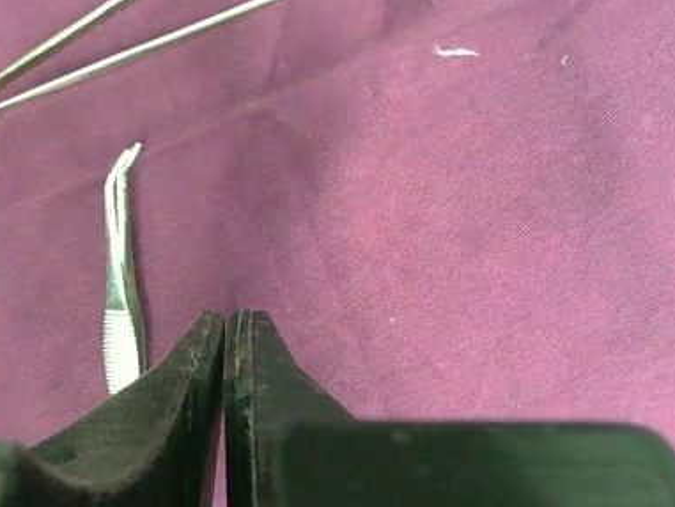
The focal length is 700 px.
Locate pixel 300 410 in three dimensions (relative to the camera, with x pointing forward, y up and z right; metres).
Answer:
(0.089, -0.020, -0.005)

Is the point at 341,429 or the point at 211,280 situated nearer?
the point at 341,429

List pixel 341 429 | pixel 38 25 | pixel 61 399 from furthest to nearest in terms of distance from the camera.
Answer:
pixel 61 399 → pixel 38 25 → pixel 341 429

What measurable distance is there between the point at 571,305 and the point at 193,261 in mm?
87

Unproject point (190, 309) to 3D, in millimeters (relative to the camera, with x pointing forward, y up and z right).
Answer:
(162, -13, -35)

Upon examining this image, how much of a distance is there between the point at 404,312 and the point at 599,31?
7.2 cm

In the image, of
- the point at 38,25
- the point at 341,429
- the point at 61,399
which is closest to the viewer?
the point at 341,429

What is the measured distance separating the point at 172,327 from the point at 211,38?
0.067 meters

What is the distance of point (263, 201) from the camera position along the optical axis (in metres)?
0.155

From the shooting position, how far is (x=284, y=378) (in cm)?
10.1

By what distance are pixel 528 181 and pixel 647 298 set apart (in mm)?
39

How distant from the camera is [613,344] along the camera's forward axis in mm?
167

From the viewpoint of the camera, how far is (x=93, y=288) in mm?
160

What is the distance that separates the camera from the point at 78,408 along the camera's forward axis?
0.551 feet

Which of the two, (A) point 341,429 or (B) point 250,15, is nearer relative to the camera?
(A) point 341,429

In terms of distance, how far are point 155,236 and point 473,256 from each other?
7.2 centimetres

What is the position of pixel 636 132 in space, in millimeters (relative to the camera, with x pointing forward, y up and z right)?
(153, 26, 63)

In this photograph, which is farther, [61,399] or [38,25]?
[61,399]

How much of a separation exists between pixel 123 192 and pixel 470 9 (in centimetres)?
8.4

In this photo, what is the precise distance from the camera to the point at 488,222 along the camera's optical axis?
15.8cm

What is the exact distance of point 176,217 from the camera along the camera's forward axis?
15.6 centimetres

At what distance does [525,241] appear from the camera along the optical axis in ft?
0.524

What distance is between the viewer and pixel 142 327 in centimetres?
16.3
